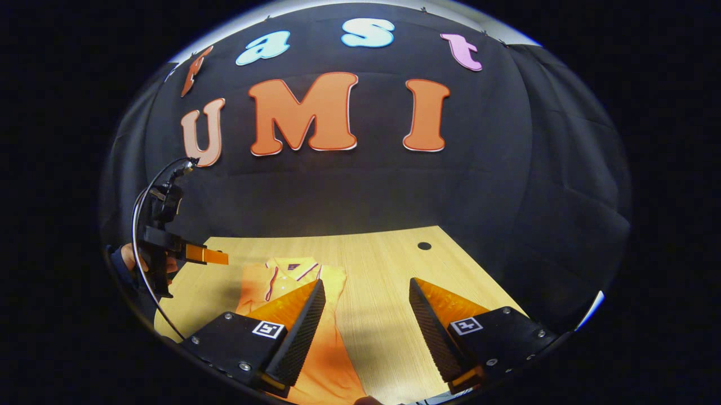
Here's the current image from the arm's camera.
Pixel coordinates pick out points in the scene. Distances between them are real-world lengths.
distance from the point at (363, 299) to the point at (469, 288)?

It's about 11.2 inches.

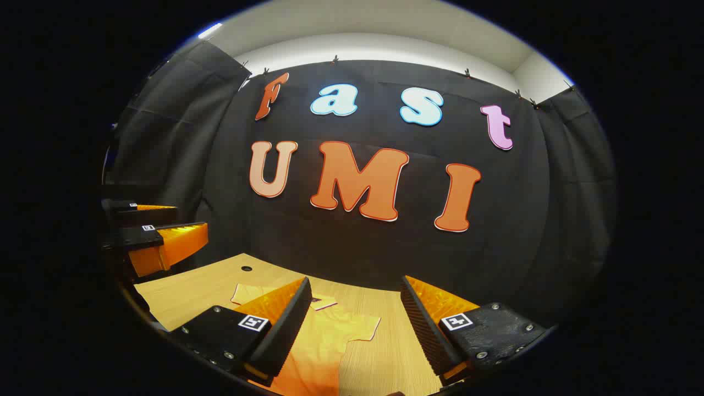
distance from the point at (343, 107) to the point at (337, 250)?

It's about 28.1 inches.

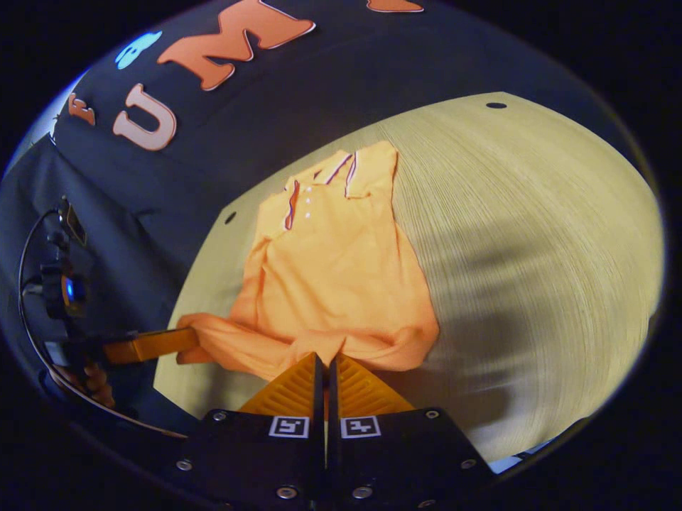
distance from the point at (280, 226) to the point at (310, 161)?

It's about 12.2 inches.

